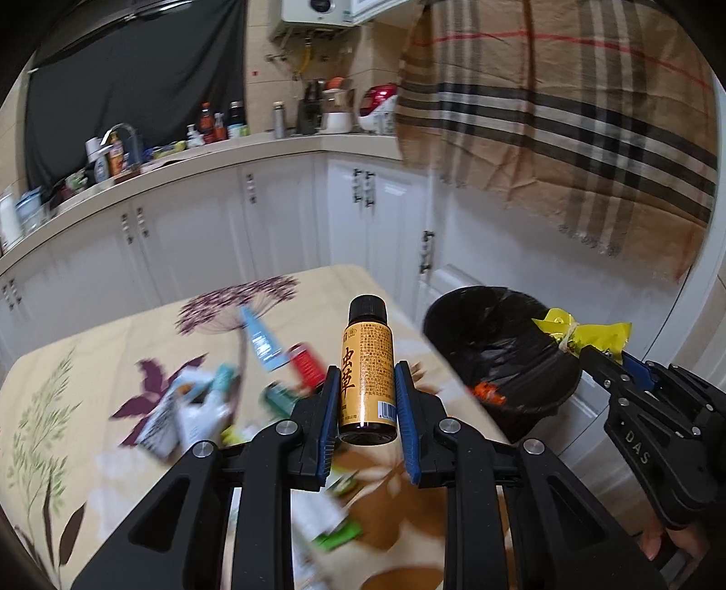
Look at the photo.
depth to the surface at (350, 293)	0.348 metres
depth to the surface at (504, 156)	0.371 metres
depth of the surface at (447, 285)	0.684 metres
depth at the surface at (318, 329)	0.293 metres
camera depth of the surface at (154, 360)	0.247 metres
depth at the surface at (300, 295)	0.346 metres
